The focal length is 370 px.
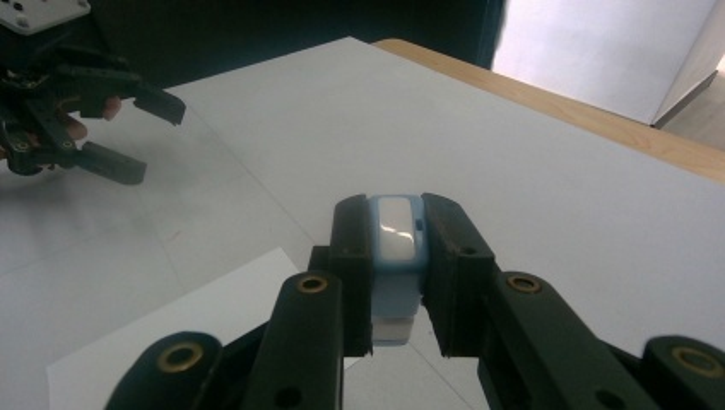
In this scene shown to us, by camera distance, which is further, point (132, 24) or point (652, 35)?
point (652, 35)

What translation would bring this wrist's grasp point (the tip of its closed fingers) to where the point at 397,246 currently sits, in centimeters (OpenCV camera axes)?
(0.0, 0.4, -2.3)

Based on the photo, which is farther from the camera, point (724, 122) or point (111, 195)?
point (724, 122)

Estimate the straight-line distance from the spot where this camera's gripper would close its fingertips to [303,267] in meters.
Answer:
0.160

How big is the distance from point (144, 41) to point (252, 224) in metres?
1.043

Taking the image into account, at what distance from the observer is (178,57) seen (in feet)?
3.650

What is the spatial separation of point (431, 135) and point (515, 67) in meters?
1.522

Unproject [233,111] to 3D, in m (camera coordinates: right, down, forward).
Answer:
(-0.152, -0.109, 0.438)

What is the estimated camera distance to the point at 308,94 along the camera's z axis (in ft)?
1.526

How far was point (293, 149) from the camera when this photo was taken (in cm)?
37.4

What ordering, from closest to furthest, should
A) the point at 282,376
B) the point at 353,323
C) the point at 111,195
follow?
the point at 282,376
the point at 353,323
the point at 111,195

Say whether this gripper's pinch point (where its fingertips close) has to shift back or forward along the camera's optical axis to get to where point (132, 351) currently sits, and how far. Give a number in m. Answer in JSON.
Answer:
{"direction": "forward", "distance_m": 0.105}

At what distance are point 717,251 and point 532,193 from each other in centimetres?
12.3

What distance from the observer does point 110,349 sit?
218 millimetres

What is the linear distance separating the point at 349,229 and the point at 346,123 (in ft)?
1.104

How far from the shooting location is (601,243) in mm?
265

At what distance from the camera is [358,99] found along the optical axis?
0.450m

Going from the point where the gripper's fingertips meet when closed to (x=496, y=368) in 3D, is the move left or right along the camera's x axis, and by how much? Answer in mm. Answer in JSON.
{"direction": "right", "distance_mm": 17}

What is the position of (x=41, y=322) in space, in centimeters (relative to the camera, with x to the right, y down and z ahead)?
(-20.3, 7.5, 23.5)

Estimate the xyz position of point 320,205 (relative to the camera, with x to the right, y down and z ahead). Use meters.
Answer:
(-0.034, 0.001, 0.308)

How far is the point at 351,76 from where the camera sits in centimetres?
50.2

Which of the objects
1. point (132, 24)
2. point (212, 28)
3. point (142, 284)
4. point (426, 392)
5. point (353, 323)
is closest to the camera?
point (353, 323)

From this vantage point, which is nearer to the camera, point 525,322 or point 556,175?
point 525,322

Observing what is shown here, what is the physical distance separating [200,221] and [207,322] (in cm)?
9.8

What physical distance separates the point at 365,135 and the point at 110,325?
0.269 meters

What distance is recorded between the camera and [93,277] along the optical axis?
260 millimetres

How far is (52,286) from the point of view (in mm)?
256
